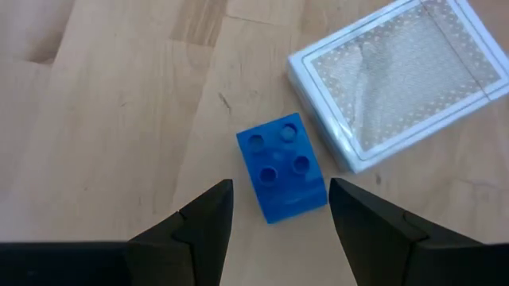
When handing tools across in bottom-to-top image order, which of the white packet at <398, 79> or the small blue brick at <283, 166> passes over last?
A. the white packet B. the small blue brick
A
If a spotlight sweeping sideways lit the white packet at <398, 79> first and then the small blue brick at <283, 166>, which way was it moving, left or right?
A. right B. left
B
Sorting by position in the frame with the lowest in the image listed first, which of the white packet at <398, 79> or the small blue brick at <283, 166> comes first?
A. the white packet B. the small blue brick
B
